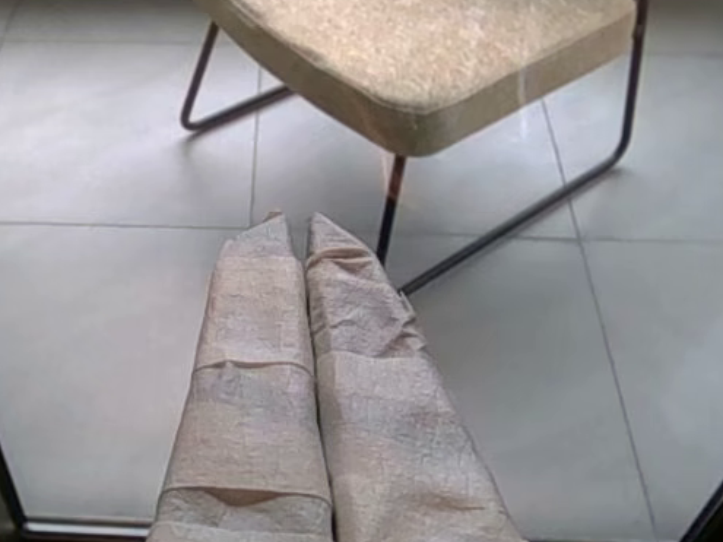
Query: Can you tell how far the point at (668, 133) is from the camera? Report lengths in metres.
Result: 1.80 metres
Query: What's the spatial distance between the point at (659, 235) and the point at (127, 65)? Report lengths in metres.
Result: 1.01 metres
Query: What's the depth of the point at (140, 70) in this frame? Report lengths in metres.
Result: 1.84 metres
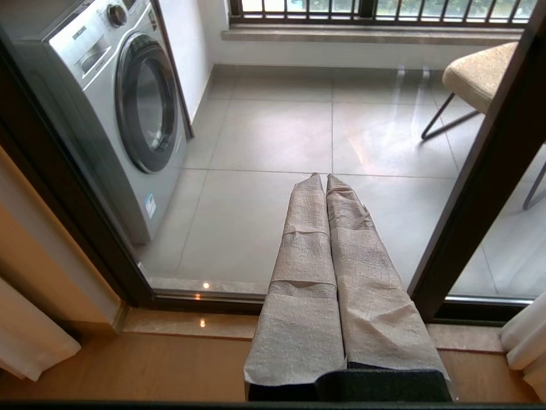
Query: Can you tell how far the point at (238, 110) is from the camera? Report lengths in metres.
Result: 1.93 metres
Query: What's the spatial distance between the point at (238, 110) and the point at (207, 261)? Report lengths in metres.
Result: 0.89 metres
Query: What's the depth of the point at (369, 26) in this frame? Report lengths in metres.
Result: 1.86 metres
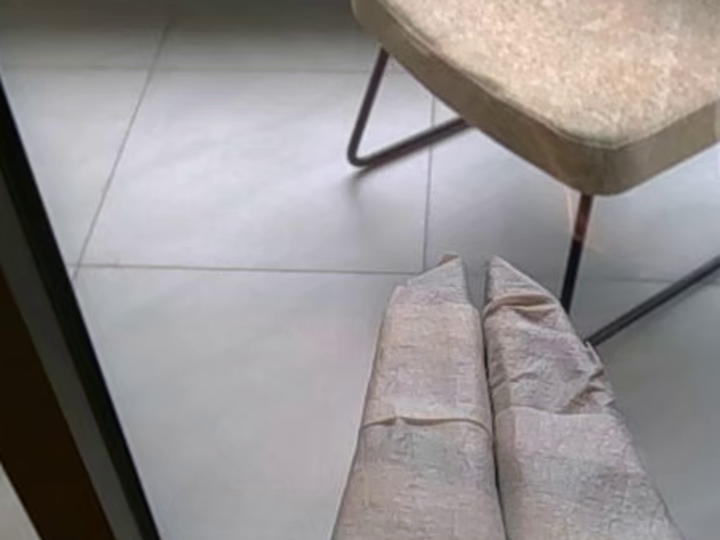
Query: Can you tell how far the point at (239, 362) is from the camera? Report lengths in metres.
Result: 1.49 metres
Query: What's the spatial distance between the point at (359, 230) and the point at (614, 188)? Report lengths in metres.
Result: 0.50 metres
Query: What's the depth of the point at (442, 217) in this frame? Report lengths in metres.
Result: 1.67 metres
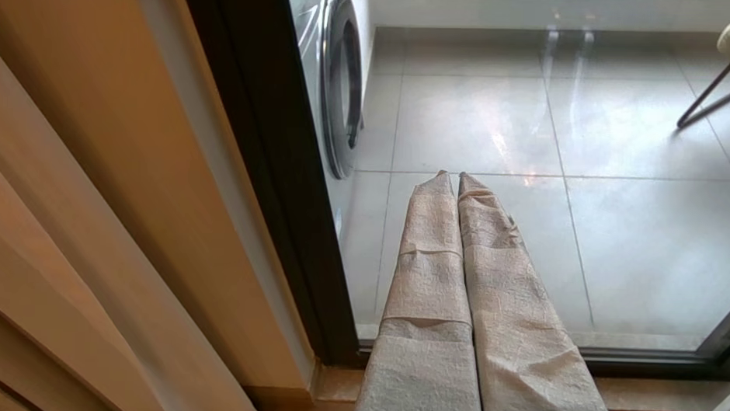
Query: Can you tell how far the point at (24, 168) is from the camera? Report lengths in metres.
Result: 0.56 metres
Query: What's the spatial distance between the point at (703, 186) and the point at (262, 408)? Report lengths in metres.
Result: 1.43 metres
Query: What's the depth of the point at (703, 186) in this frame? Report lengths in metres.
Result: 1.49 metres
